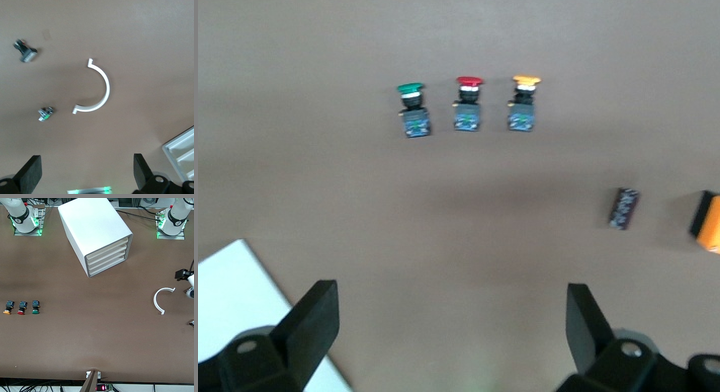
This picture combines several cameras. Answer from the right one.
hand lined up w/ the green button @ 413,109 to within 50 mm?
No.
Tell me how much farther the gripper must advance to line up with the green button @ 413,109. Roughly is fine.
434 mm.
